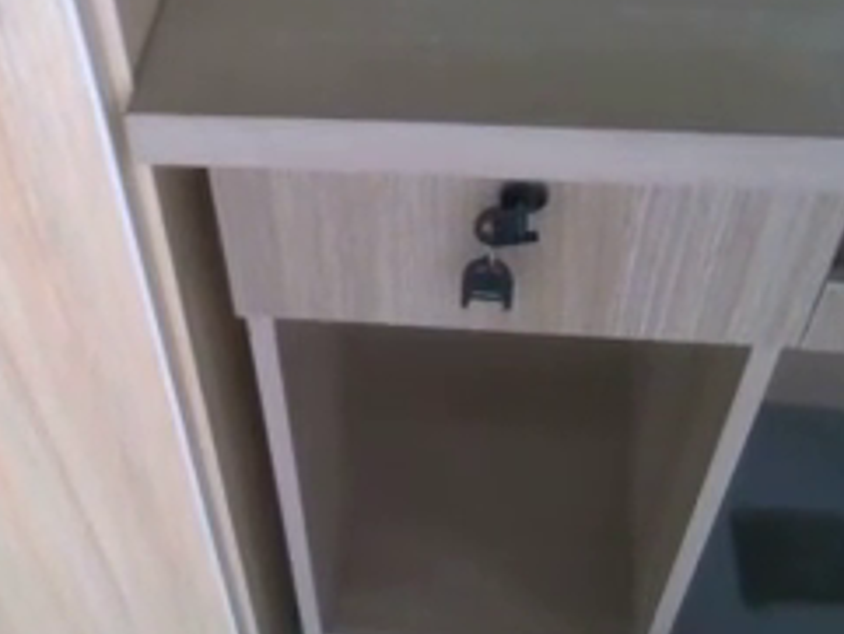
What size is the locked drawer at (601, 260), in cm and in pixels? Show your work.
True size ≈ 29.6 cm
Endpoints: (226, 248), (825, 268)
Size in the image = √((825 − 226)² + (268 − 248)²) = 599 px
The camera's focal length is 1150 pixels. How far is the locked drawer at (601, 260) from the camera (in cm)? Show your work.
Distance from the camera = focal length × true size / size in the image = 1150 × 29.6 / 599 = 56.8 cm
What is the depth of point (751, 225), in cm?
53.9
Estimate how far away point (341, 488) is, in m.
0.959
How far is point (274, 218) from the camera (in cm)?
56.0
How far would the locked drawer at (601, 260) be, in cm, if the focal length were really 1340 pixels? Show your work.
Distance from the camera = focal length × true size / size in the image = 1340 × 29.6 / 599 = 66.2 cm
